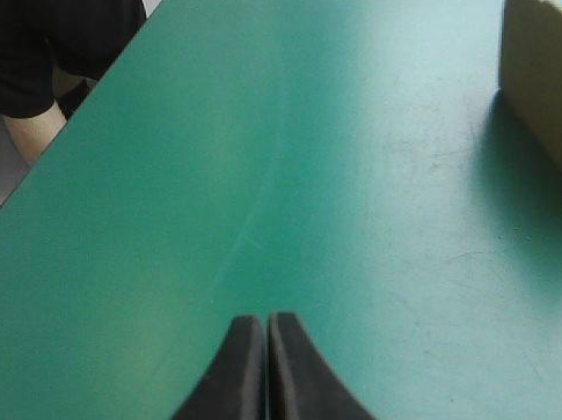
Operator: Could you estimate how much farther the spot at pixel [257, 167] is from the camera than the spot at pixel [23, 289]?
A: 9 cm
B: 4 cm
Robot: A
Operator: Estimate depth: the spot at pixel [140, 188].
A: 86 cm
B: 43 cm
Robot: B
Operator: Camera-to-spot at pixel [393, 409] range?
A: 87 cm
B: 42 cm
C: 29 cm
D: 60 cm
Robot: C
Operator: Tell me the depth offset from the spot at pixel [152, 149] to the spot at pixel [2, 80].
A: 23 cm
B: 41 cm
Robot: B
Operator: What's the straight distance from the spot at pixel [393, 409] over to the spot at pixel [2, 80]?
A: 181 cm
B: 122 cm
C: 82 cm
Robot: C
Operator: i need the depth for the spot at pixel [129, 111]
A: 76 cm
B: 51 cm
Robot: B
Operator: How long would a straight line from the spot at pixel [129, 111] to the spot at pixel [257, 167] be?
A: 15 cm
B: 25 cm
C: 5 cm
D: 9 cm
Robot: A
